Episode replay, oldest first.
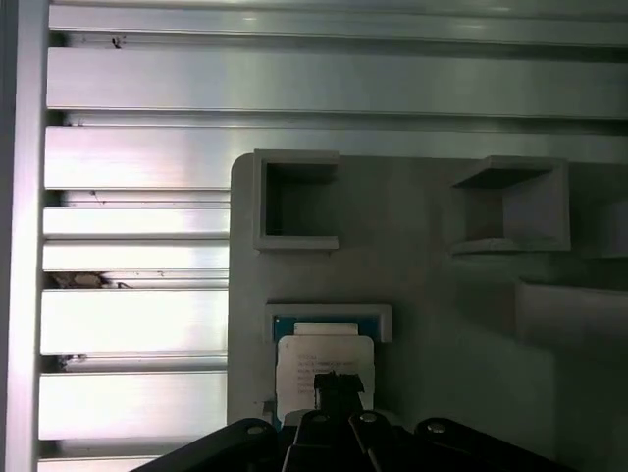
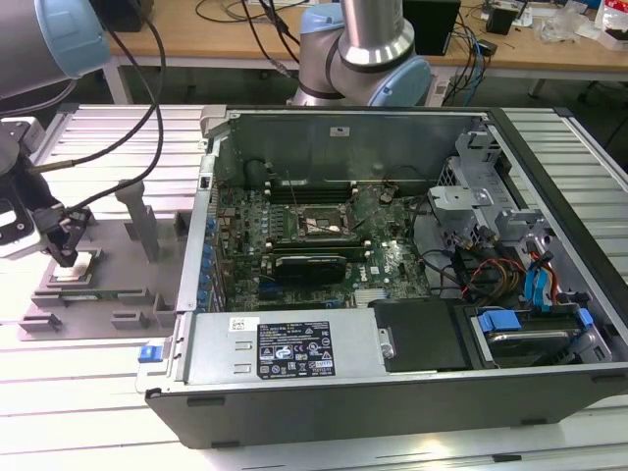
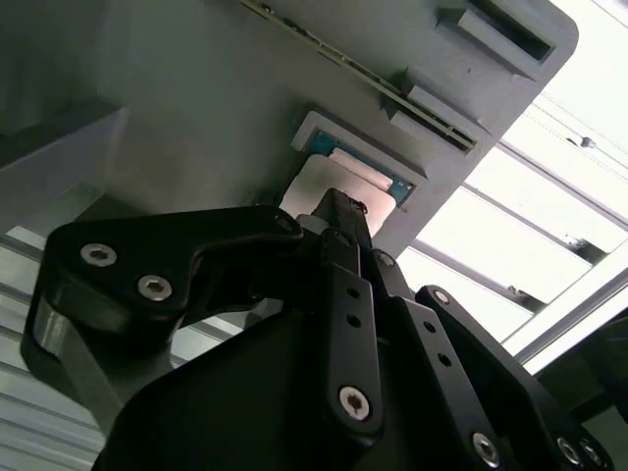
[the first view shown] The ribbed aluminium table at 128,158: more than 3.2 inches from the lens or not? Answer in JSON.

{"estimate": true}

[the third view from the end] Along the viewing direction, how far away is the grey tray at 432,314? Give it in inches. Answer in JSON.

{"estimate_in": 7.4}

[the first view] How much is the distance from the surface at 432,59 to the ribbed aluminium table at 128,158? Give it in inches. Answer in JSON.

{"estimate_in": 6.4}

